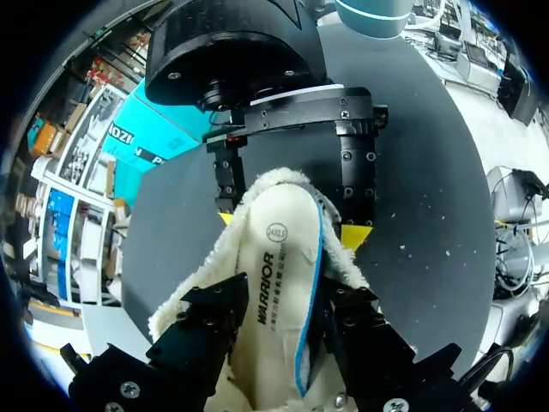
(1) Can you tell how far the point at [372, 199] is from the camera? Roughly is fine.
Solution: 0.10 m.
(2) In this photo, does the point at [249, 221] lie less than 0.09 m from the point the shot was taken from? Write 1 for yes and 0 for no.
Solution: 0
